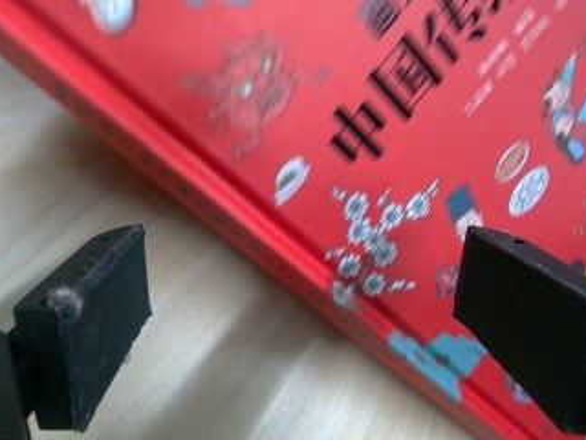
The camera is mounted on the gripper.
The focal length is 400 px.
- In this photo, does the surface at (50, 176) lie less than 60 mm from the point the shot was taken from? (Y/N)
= N
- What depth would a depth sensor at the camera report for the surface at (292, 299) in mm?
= 142
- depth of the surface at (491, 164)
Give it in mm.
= 134
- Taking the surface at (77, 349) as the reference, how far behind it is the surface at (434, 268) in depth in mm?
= 74
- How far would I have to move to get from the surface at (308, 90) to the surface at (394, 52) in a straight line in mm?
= 29
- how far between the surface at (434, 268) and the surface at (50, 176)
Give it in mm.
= 127
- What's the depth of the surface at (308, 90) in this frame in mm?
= 113
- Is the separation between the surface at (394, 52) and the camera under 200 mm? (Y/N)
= Y
